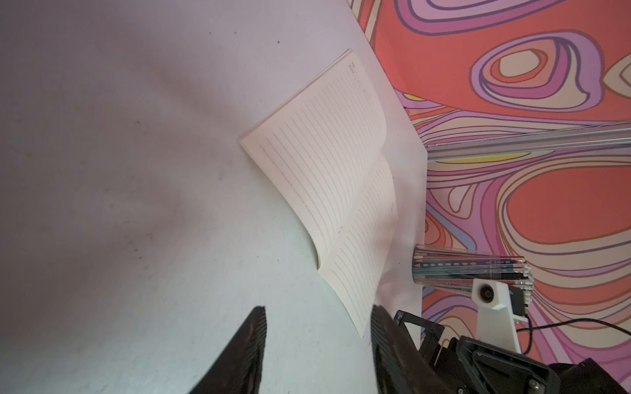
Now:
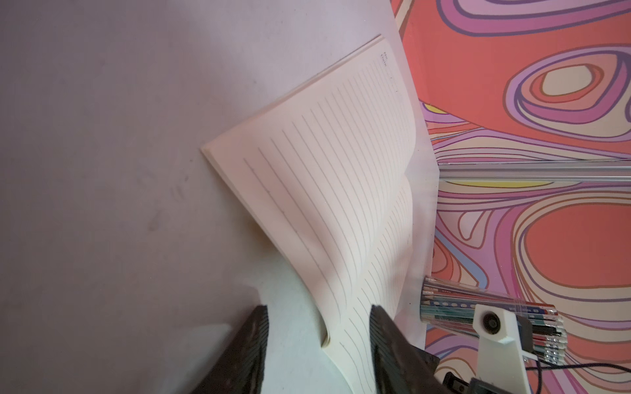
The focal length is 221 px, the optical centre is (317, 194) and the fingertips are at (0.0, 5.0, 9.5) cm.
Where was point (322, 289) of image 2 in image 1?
[314, 229]
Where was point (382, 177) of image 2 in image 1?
[354, 159]
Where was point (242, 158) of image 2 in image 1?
[259, 146]
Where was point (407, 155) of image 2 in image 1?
[379, 140]
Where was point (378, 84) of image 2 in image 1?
[349, 88]
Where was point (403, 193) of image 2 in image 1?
[381, 170]
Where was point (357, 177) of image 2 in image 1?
[334, 159]
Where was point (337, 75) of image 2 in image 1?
[315, 86]
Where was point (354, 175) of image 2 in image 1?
[332, 158]
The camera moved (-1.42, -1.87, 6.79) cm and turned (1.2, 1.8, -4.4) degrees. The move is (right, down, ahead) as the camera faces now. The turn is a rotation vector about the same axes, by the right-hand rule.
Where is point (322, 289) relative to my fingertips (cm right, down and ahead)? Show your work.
Same point in image 1: (314, 229)
Lens distortion: small
With the camera's turn undone = (314, 229) rotated by (-1.2, -1.8, 4.4) degrees = (304, 233)
Shift in y = 233 - 289 = -56 px
Pixels from centre = 233 - 194 = 39 px
Depth = (focal length · move down - pixels from centre · move ahead) / shift = (221 · (-1.87) - 39 · 6.79) / (-56) = (-413.27 - 264.81) / (-56) = -678.08 / (-56) = 12.1 cm
Right of the camera ≈ 0.3 cm
Down from the camera ≈ 4.9 cm
From the fingertips = (right, down, depth) - fingertips = (0.3, 4.9, 12.1) - (0.0, 5.0, 9.5) = (0.3, -0.1, 2.6) cm
Between the fingers? no
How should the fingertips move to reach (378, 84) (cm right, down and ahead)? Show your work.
Same point in image 1: (349, 88)
Lens distortion: small
With the camera's turn undone = (349, 88) rotated by (-1.2, -1.8, 4.4) degrees = (349, 97)
Shift in x = 349 - 378 = -29 px
Pixels from centre = 349 - 317 = 32 px
Depth = (focal length · move right - pixels from centre · move ahead) / shift = (221 · (-1.42) - 32 · 6.79) / (-29) = (-313.82 - 217.28) / (-29) = -531.1 / (-29) = 18.3 cm
Right of the camera ≈ 5.1 cm
Down from the camera ≈ -8.5 cm
From the fingertips = (right, down, depth) - fingertips = (5.1, -8.5, 18.3) - (0.0, 5.0, 9.5) = (5.1, -13.5, 8.8) cm
Between the fingers? no
